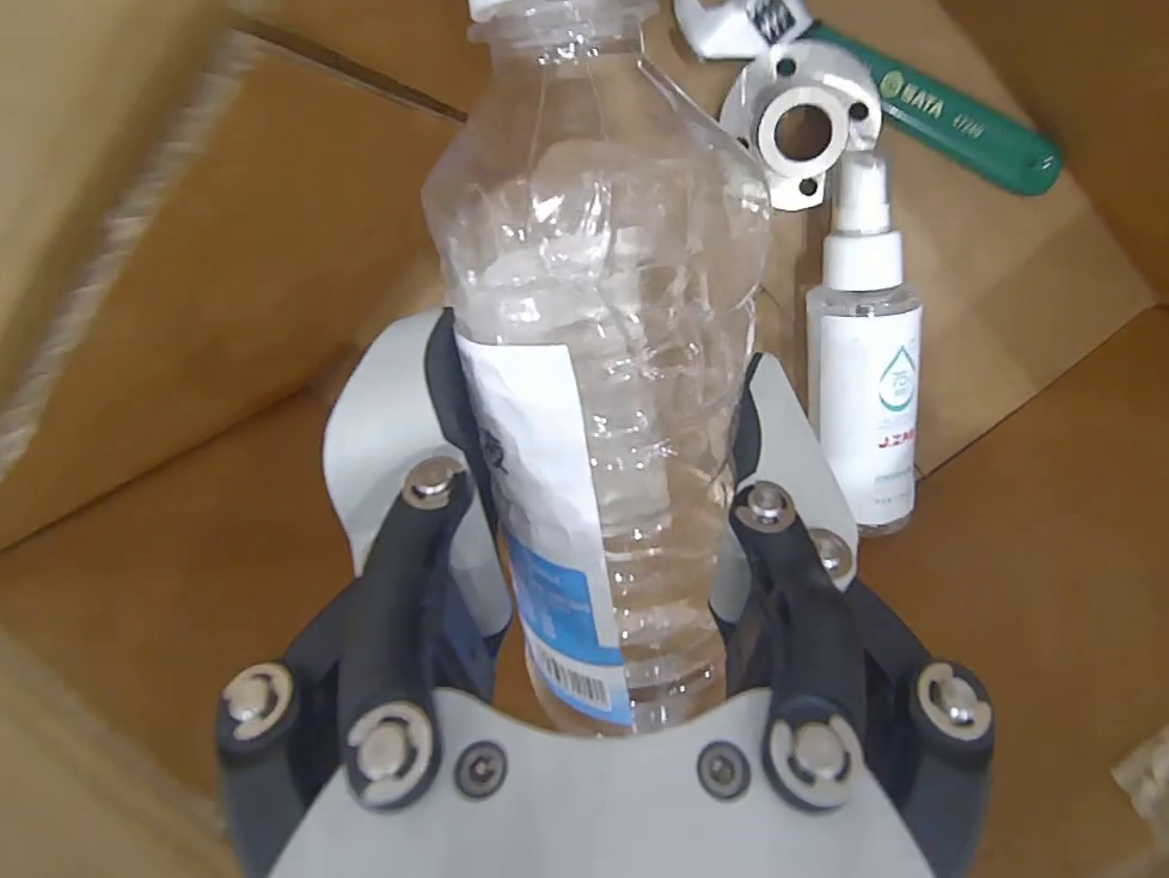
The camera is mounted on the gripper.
One statement says the white spray bottle located at (862, 315) is right of the image centre; another says it is left. Which should be accepted, the first or the second?
A) the first
B) the second

A

Would the NumPy slice img[:, img.shape[1] // 2:] include the white spray bottle located at (862, 315)?
A) yes
B) no

A

If y grows downward from the top of the photo, does the white spray bottle located at (862, 315) have a smaller y than the green-handled wrench located at (766, 12)?
A) no
B) yes

A

Tearing strips off a print of this image starting at its top, which of the white spray bottle located at (862, 315) or the green-handled wrench located at (766, 12) is torn away first?
A) the green-handled wrench
B) the white spray bottle

A

